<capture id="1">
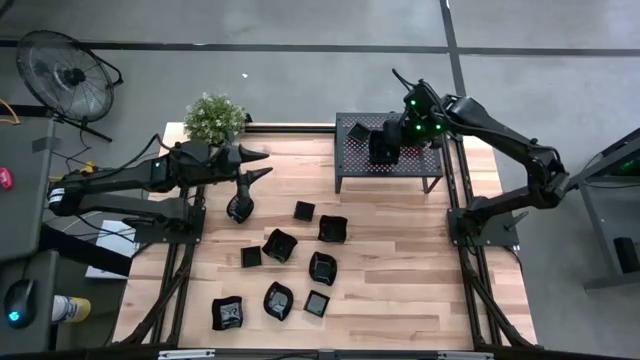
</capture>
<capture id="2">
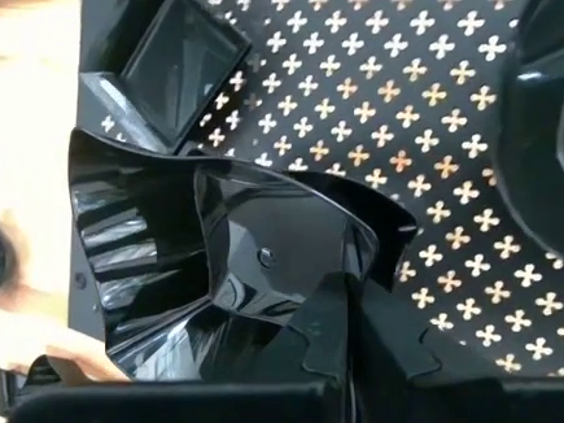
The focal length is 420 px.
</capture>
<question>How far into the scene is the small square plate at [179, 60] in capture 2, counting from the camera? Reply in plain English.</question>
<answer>Close to 17.6cm.</answer>
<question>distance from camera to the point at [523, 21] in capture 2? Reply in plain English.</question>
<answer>Roughly 12.6cm.</answer>
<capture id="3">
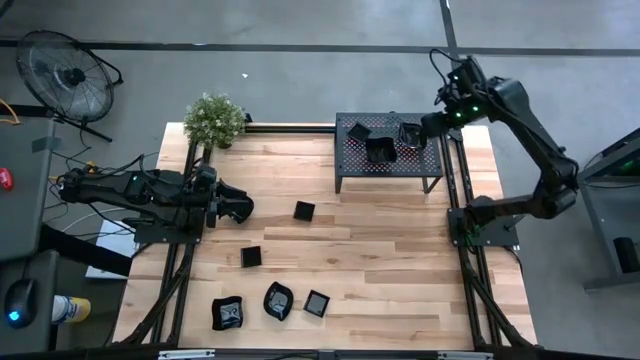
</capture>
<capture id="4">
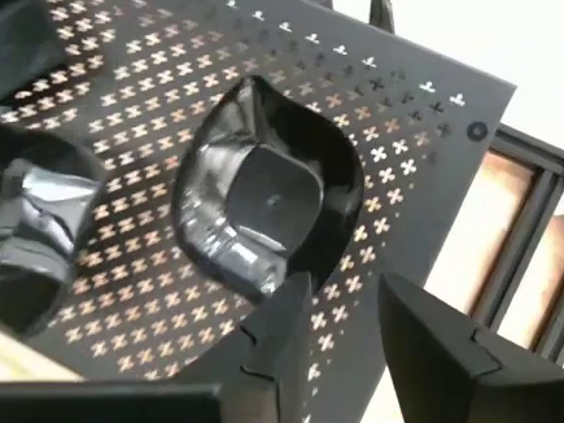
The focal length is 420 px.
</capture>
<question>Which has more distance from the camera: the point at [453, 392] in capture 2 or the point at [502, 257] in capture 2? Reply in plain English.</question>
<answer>The point at [502, 257] in capture 2 is further.</answer>
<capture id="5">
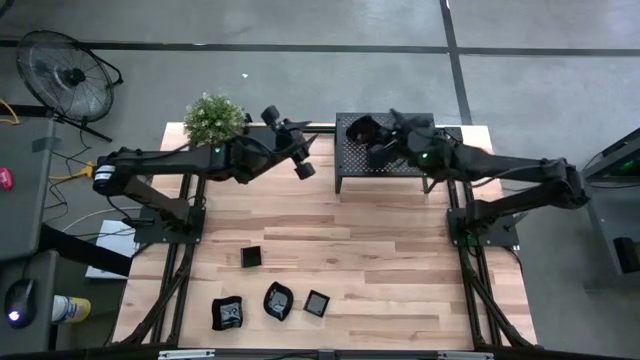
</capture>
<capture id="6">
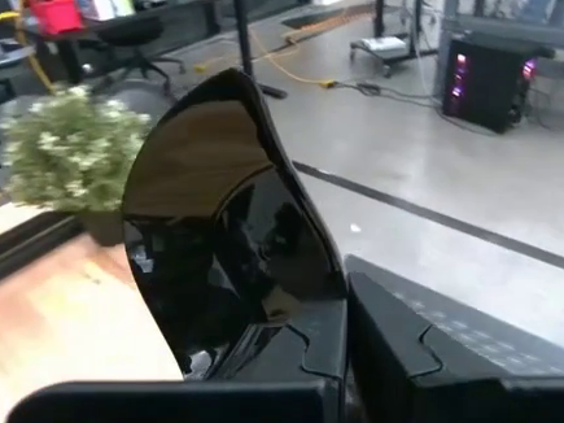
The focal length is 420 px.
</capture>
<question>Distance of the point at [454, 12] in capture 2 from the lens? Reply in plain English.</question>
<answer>Roughly 13.6cm.</answer>
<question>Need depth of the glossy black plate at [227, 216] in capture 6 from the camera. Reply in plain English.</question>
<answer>Around 13.3cm.</answer>
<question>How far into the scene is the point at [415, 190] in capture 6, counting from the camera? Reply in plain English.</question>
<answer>The camera is 211.2cm from the point at [415, 190] in capture 6.</answer>
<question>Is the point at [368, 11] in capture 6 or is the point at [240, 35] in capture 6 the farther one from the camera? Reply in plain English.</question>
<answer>It's the point at [368, 11] in capture 6.</answer>
